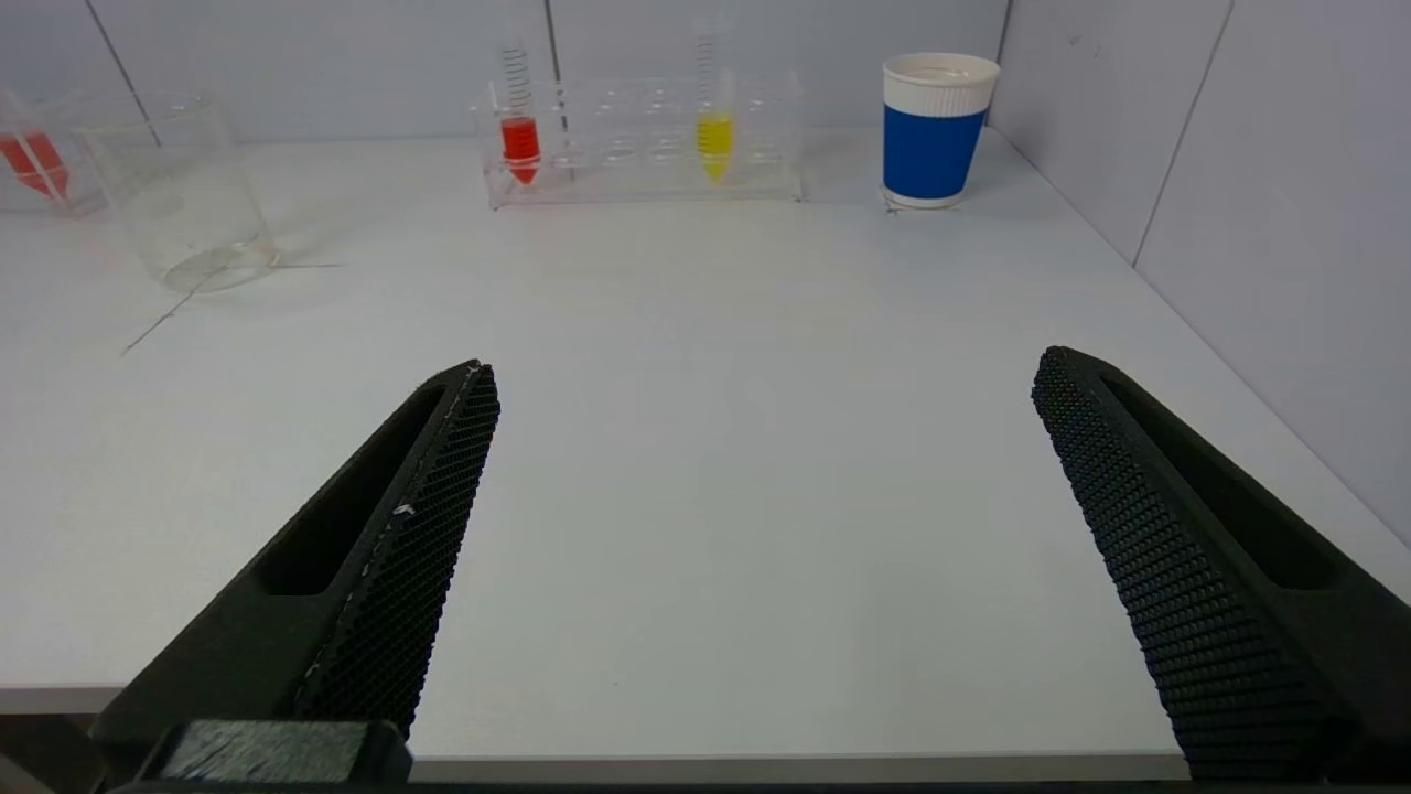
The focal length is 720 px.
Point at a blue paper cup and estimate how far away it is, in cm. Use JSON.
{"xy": [938, 84], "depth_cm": 46.0}
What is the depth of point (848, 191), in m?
0.56
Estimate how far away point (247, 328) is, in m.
0.42
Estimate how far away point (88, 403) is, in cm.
36.6
